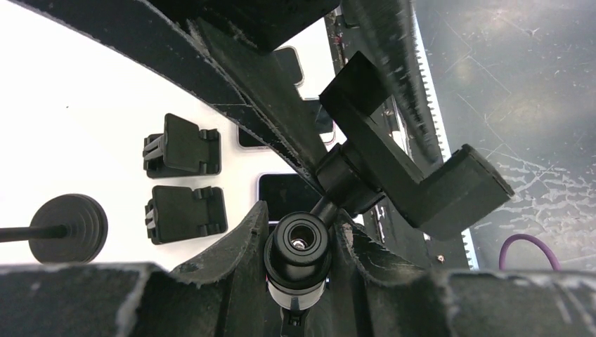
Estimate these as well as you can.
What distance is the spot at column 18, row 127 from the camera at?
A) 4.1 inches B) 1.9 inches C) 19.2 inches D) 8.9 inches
C
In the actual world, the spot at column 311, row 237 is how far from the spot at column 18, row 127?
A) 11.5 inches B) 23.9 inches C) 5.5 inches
B
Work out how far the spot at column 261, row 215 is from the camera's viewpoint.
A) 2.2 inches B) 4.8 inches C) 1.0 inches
B
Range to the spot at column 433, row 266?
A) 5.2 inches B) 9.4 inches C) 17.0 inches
C
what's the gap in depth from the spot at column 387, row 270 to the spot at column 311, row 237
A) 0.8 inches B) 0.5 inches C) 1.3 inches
C
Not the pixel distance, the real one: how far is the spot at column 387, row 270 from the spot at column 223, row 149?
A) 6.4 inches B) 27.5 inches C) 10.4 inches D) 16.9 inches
D
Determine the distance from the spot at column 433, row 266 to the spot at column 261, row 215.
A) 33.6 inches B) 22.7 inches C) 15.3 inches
C
